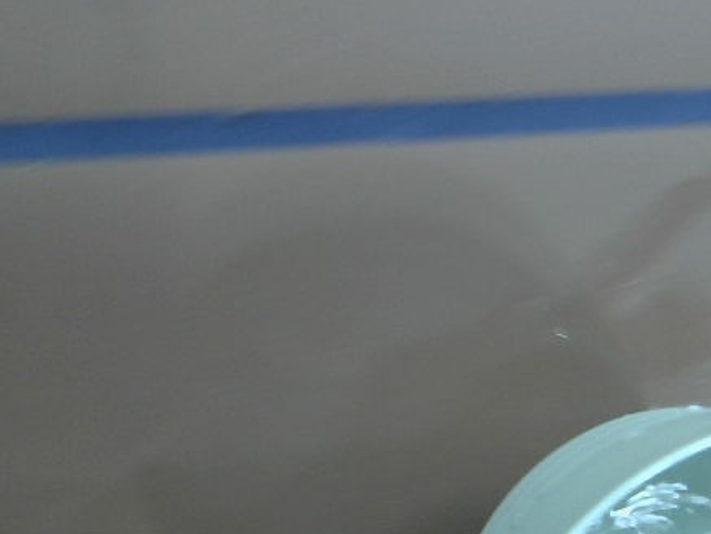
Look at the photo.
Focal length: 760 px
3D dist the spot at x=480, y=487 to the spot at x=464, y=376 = 3 cm.
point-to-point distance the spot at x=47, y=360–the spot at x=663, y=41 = 18 cm.
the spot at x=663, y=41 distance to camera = 21 cm.
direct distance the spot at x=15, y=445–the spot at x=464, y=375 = 12 cm.
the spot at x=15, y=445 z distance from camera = 20 cm.
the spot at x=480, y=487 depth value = 21 cm.
